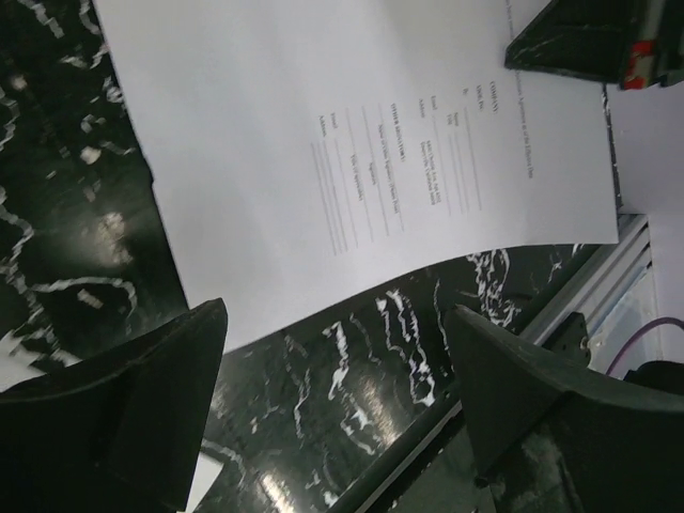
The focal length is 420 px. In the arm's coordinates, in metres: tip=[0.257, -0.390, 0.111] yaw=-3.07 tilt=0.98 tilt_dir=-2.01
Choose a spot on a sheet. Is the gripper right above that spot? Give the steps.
Sheet: pixel (338, 146)
Spot straight below the gripper: (233, 286)
Offset right in the image ≈ 0.066 m
Offset up in the image ≈ 0.083 m
Image right, in the arm's axes = (cos(yaw), sin(yaw)) = (cos(-3.07), sin(-3.07)) = (-0.997, -0.072)
Image up, in the arm's axes = (-sin(yaw), cos(yaw)) = (0.072, -0.997)
Move = offset right · image right + offset up · image up = 0.066 · (-0.997, -0.072) + 0.083 · (0.072, -0.997) = (-0.060, -0.088) m
New position = tip + move = (0.257, -0.390) + (-0.060, -0.088) = (0.197, -0.478) m
Length of the move = √((-0.060)² + (-0.088)²) = 0.107 m
Lined up (within 0.02 m)? 0.107 ≥ 0.02, so no
